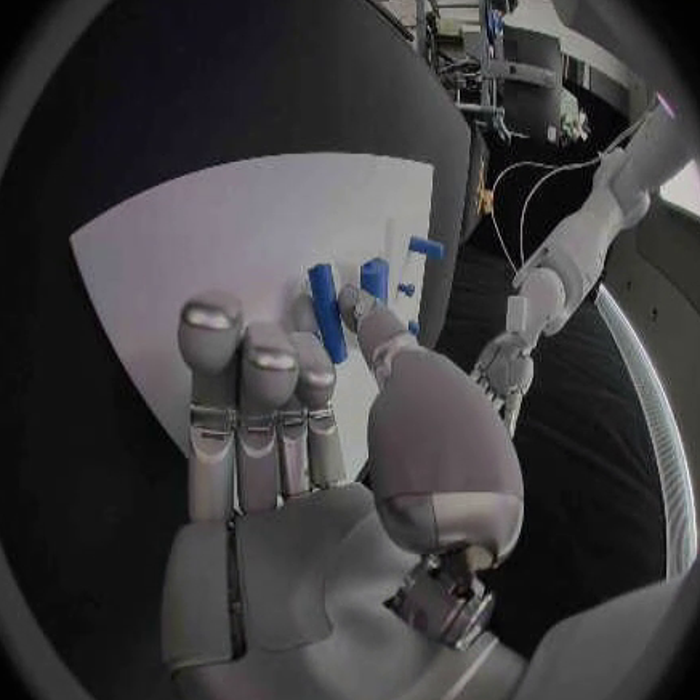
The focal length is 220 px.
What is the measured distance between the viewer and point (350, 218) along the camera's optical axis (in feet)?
0.523

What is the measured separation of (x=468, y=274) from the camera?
205.0 cm

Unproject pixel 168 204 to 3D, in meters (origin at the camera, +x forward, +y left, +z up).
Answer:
(0.062, 0.073, 0.049)

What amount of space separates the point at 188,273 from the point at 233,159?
0.162ft

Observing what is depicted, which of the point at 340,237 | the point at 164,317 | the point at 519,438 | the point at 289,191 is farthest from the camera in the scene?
the point at 519,438

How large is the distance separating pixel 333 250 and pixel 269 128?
0.082 m

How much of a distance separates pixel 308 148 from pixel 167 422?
150 mm

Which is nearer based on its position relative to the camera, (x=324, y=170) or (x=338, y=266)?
(x=324, y=170)

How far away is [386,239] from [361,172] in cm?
7.1

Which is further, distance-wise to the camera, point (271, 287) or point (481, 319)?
point (481, 319)

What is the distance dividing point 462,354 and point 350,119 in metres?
1.319

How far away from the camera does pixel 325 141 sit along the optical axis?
0.122 meters

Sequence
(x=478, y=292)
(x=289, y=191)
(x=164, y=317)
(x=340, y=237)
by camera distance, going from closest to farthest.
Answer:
(x=164, y=317) < (x=289, y=191) < (x=340, y=237) < (x=478, y=292)

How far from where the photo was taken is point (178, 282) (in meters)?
0.075

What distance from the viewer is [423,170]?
0.256m

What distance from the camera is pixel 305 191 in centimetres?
11.9

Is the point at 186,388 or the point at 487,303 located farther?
the point at 487,303

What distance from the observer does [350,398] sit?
0.805 feet

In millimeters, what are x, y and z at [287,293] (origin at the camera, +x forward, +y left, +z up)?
(132, 39, 29)

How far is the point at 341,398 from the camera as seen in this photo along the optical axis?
0.749 ft

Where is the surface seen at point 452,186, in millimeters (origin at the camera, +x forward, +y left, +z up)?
(410, -233, 300)

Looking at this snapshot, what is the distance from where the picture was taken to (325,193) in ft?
0.434

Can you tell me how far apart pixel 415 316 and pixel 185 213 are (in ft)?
1.205
